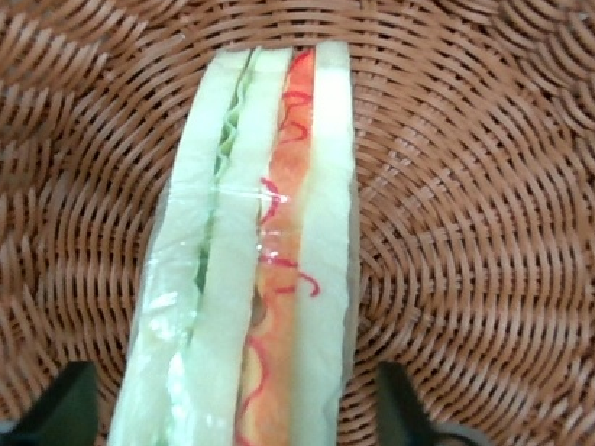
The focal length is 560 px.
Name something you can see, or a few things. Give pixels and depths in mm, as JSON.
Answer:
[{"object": "basket", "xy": [510, 106], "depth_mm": 205}, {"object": "sandwich", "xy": [249, 323], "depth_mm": 130}]

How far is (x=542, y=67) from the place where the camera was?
0.199 meters

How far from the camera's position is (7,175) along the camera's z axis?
203 millimetres

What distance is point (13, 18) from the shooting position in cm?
17.0

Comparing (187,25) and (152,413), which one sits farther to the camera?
(187,25)

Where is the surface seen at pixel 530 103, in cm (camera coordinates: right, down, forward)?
(8.5, -4.4, 20.6)

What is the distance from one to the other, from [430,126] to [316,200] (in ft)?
0.255

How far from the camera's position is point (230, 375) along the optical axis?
12.3cm

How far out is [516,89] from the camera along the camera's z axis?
0.677 feet

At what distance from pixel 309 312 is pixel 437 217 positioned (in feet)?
0.314

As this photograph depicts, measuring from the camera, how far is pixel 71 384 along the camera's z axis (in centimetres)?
13.7

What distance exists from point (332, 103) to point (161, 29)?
78 mm

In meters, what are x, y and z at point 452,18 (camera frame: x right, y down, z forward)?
(0.056, -0.074, 0.201)

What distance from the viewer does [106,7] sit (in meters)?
0.185

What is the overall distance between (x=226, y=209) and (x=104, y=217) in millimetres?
90

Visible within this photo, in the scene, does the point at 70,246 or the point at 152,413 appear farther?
the point at 70,246

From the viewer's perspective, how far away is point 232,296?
133 mm

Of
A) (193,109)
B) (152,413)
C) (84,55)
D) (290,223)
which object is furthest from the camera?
(84,55)
